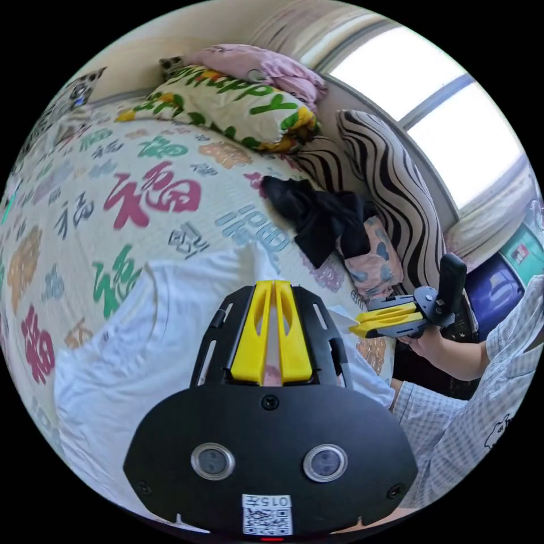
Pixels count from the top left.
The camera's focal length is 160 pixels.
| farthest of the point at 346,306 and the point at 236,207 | point at 346,306 |
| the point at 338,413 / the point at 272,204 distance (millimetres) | 549 |
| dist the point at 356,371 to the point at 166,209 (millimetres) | 675 |
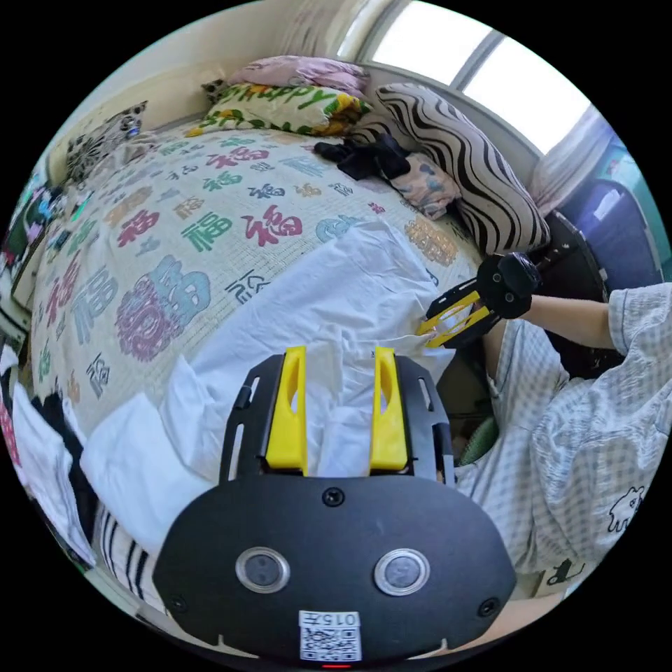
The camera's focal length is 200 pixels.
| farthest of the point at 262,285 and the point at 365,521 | point at 262,285 |
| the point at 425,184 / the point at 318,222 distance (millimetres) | 538 |
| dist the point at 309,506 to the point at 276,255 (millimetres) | 443 |
